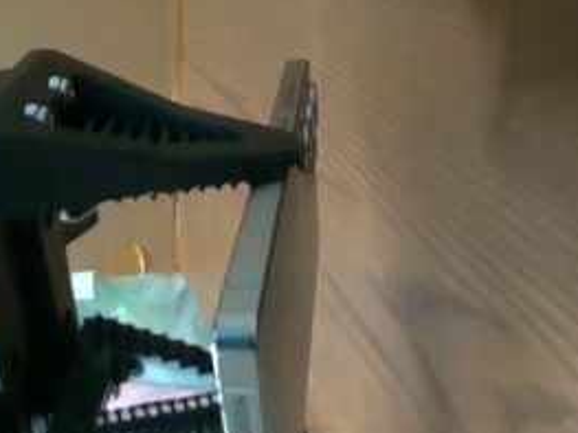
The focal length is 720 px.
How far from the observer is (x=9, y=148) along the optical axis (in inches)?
5.71

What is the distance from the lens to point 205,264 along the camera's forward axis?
2.473 feet

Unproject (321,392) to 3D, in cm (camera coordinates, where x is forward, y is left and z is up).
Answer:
(48.2, -2.2, -12.0)

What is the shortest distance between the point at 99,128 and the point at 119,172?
34 mm

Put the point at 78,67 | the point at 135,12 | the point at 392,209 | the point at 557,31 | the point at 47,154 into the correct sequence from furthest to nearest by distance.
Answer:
1. the point at 135,12
2. the point at 392,209
3. the point at 557,31
4. the point at 78,67
5. the point at 47,154

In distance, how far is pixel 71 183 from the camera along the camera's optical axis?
0.504 feet

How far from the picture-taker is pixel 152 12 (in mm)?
753

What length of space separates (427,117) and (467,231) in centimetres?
5.9

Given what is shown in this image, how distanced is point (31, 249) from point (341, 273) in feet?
0.87

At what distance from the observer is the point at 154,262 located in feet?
2.90

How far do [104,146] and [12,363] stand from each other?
67mm

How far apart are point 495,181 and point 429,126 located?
54 mm

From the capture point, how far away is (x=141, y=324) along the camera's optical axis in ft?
3.01

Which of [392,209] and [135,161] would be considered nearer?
[135,161]

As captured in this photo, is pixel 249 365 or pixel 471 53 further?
pixel 471 53

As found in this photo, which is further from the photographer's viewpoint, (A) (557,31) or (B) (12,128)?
(A) (557,31)

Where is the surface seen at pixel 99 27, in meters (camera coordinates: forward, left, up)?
(0.739, 0.197, 0.196)

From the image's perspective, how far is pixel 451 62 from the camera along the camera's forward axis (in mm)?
321

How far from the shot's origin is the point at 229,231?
0.67 meters

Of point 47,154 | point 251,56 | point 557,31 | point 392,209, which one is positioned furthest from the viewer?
point 251,56

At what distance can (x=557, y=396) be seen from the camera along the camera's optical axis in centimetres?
27.4

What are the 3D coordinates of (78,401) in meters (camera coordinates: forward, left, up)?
(0.211, 0.064, -0.056)

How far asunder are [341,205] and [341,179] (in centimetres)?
1.6
